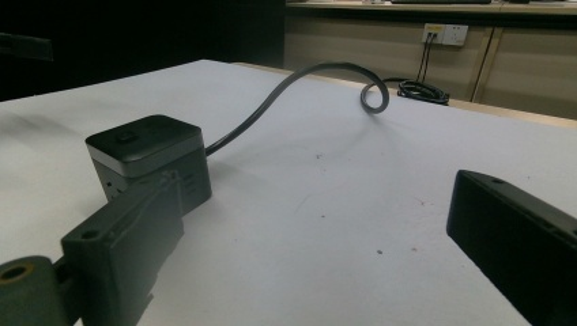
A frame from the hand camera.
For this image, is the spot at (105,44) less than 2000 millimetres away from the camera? Yes.
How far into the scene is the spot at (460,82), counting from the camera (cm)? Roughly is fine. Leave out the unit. 129
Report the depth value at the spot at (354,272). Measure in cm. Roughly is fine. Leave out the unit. 17
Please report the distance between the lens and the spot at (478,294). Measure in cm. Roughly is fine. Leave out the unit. 16
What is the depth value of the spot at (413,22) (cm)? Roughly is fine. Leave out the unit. 124
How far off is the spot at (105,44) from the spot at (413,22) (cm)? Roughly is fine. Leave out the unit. 115
